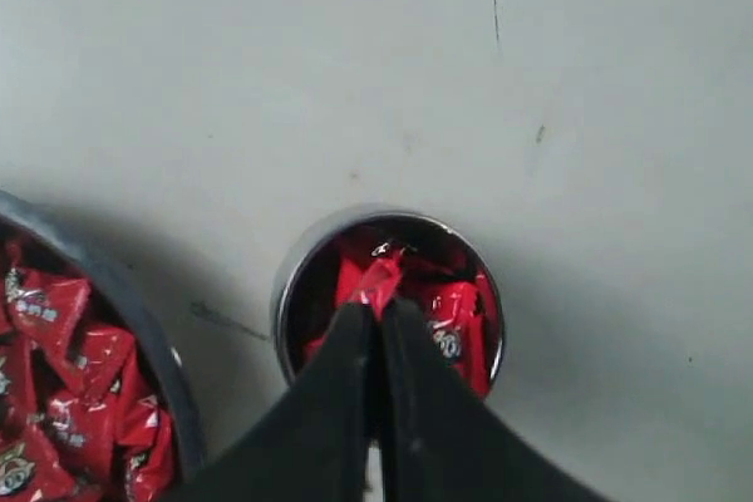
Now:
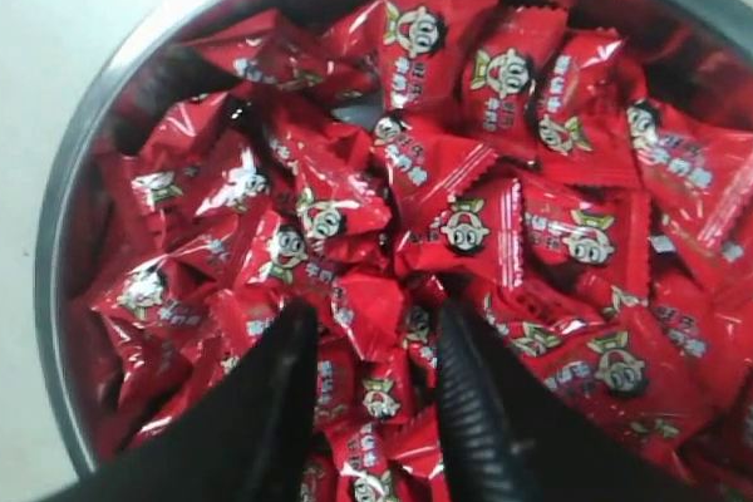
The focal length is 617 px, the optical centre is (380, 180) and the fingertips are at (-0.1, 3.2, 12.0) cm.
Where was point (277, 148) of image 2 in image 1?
out of view
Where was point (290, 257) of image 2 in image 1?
out of view
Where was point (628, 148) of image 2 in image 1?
[2, 304]
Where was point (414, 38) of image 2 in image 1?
out of view
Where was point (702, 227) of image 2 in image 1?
[57, 350]
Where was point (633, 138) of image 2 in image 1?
[6, 297]
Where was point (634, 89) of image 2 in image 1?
[11, 262]
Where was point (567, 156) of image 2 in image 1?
out of view
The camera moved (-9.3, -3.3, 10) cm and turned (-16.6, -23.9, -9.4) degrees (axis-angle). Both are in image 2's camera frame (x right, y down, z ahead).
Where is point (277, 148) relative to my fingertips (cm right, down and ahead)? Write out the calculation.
Match in image 1: out of view, so can't triangulate
Depth by eye ≈ 18.2 cm
Right of the camera = (x - centre x) * depth / focal length = (277 - 380) * 18.2 / 617 = -3.0 cm
Down from the camera = (y - centre y) * depth / focal length = (148 - 180) * 18.2 / 617 = -0.9 cm
Offset = (right, down, depth) - fingertips = (-3.0, -0.9, 18.2) - (-0.1, 3.2, 12.0) = (-2.9, -4.1, 6.2) cm
Between the fingers? no
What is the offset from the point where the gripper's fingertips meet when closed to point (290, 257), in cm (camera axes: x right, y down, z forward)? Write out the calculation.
Match in image 1: out of view, so can't triangulate
Depth by eye ≈ 17.5 cm
Right of the camera = (x - centre x) * depth / focal length = (290 - 380) * 17.5 / 617 = -2.6 cm
Down from the camera = (y - centre y) * depth / focal length = (257 - 180) * 17.5 / 617 = 2.2 cm
Offset = (right, down, depth) - fingertips = (-2.6, 2.2, 17.5) - (-0.1, 3.2, 12.0) = (-2.5, -1.0, 5.5) cm
Between the fingers? no
